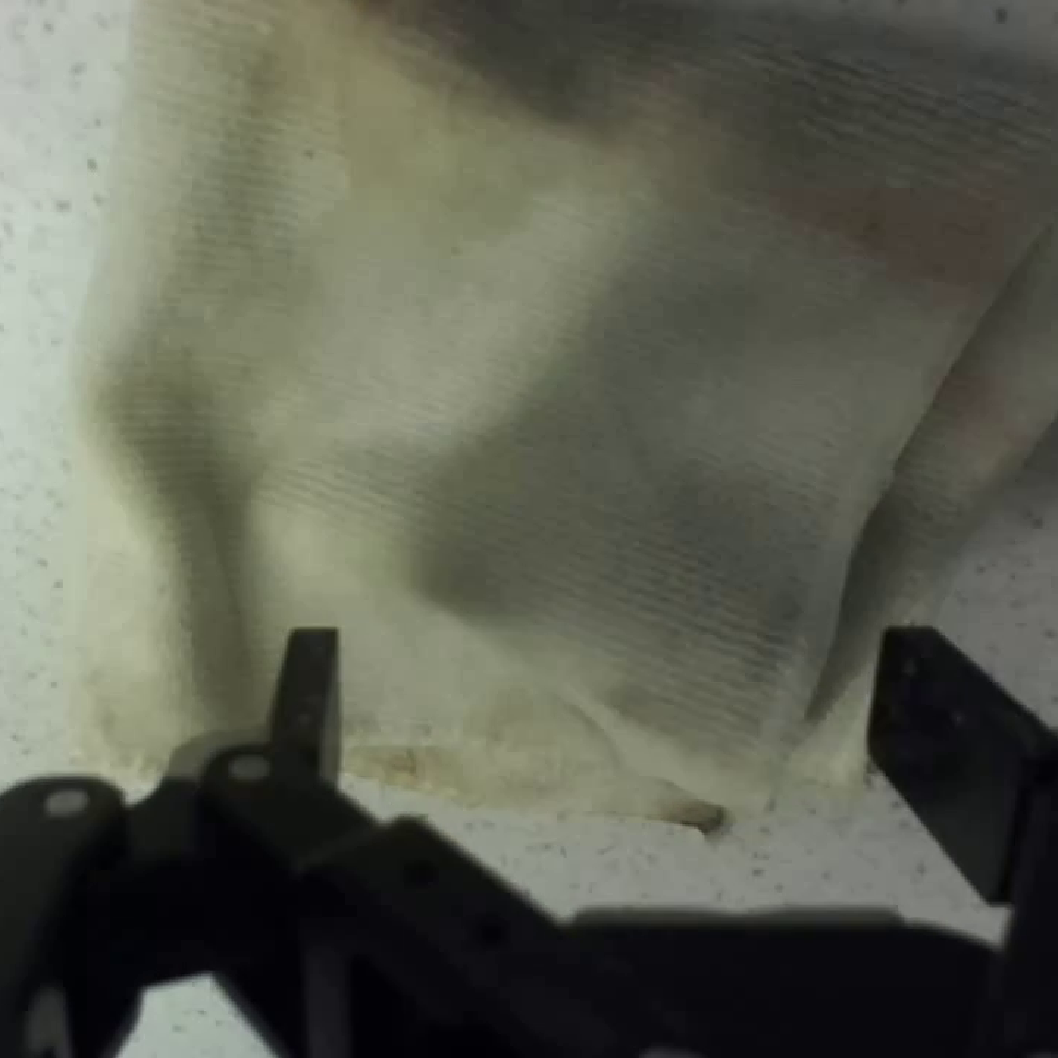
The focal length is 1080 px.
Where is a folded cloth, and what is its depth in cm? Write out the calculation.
Position in the image: (510, 412)
Edge pixels: (85, 360), (1035, 445)
Size in pixels = √((1035 − 85)² + (445 − 360)²) = 954 px
Real size ≈ 15.3 cm
Depth = focal length × real size / size in pixels = 1080 × 15.3 / 954 = 17.3 cm
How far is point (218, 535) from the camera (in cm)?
18.3
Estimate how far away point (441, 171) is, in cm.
15.6
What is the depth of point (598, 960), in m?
0.08
